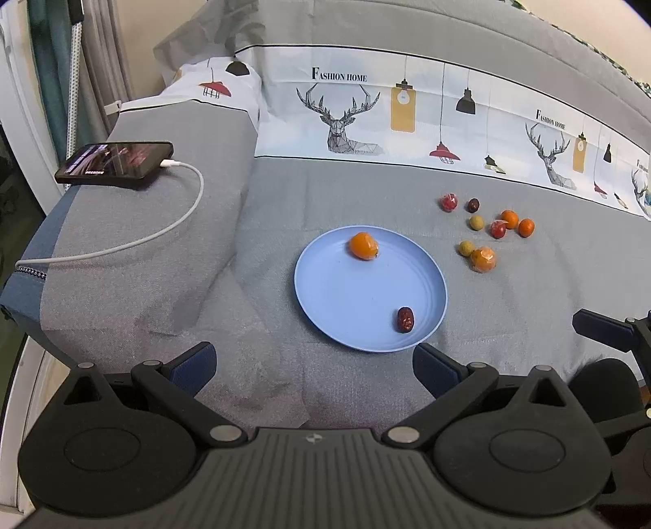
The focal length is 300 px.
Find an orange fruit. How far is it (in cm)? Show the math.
Position in the image: (362, 245)
Endpoints: (354, 236), (374, 258)
Size in pixels = sqrt((374 - 354)^2 + (258 - 236)^2) = 30 px
Actual size: about 4.2 cm
Distance from the camera = focal length * actual size / size in pixels = 300 * 4.2 / 30 = 42.0 cm
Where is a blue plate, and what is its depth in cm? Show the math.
Position in the image: (353, 298)
Endpoints: (297, 262), (443, 315)
Size in pixels = sqrt((443 - 297)^2 + (315 - 262)^2) = 155 px
Actual size: about 19.9 cm
Distance from the camera = focal length * actual size / size in pixels = 300 * 19.9 / 155 = 38.5 cm
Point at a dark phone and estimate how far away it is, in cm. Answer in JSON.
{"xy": [121, 164], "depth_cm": 27.7}
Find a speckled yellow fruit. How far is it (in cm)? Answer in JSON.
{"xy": [466, 247], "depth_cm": 44.1}
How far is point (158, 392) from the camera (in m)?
0.074
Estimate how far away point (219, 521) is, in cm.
3.4
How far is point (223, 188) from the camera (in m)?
0.353
